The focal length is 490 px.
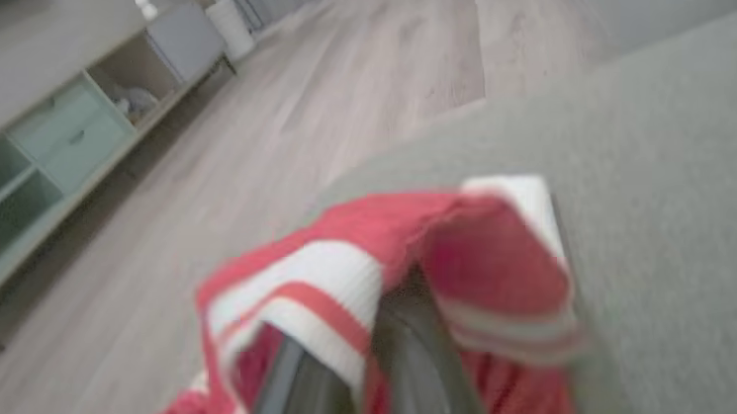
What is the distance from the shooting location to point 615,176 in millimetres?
213

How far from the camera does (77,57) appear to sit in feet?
7.655

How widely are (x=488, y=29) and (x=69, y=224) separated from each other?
76.57 inches

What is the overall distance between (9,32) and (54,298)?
1305 millimetres

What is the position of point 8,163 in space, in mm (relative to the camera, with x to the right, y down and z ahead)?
(-1275, -154, 1670)

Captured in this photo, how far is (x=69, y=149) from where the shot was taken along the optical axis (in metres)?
1.788

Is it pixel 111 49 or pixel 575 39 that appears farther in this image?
pixel 111 49

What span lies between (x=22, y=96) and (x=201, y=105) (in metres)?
0.878

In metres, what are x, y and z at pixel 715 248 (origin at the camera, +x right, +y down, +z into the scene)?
(0.118, 0.014, 0.162)

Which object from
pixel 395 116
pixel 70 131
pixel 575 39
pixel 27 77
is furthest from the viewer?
pixel 27 77

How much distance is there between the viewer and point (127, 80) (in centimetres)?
244.1

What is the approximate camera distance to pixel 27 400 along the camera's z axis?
1147mm

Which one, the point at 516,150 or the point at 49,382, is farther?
the point at 49,382

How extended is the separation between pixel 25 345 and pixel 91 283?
244 millimetres

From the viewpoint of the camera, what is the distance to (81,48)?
2367mm

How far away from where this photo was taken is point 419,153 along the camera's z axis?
33.0 cm

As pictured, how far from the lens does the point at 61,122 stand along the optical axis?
70.27 inches
